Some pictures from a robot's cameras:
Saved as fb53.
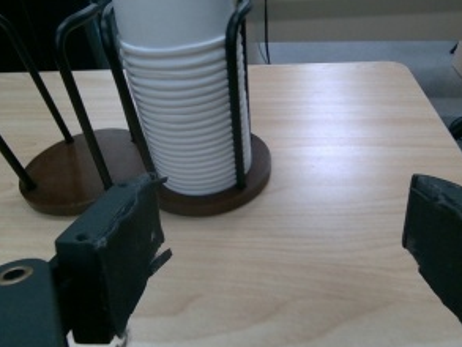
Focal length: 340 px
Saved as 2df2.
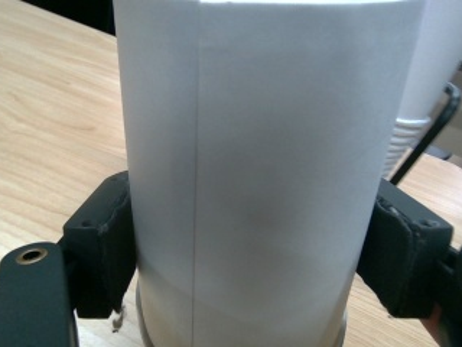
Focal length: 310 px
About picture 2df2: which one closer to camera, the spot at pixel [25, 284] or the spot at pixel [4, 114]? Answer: The spot at pixel [25, 284].
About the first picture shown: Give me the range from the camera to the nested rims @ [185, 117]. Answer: 211 millimeters.
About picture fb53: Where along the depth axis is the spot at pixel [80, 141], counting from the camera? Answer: 326 millimeters.
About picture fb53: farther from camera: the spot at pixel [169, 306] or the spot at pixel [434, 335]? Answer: The spot at pixel [169, 306].
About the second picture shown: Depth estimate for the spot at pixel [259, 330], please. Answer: 71 millimeters.
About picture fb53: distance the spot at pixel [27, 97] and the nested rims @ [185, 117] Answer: 341 millimeters.
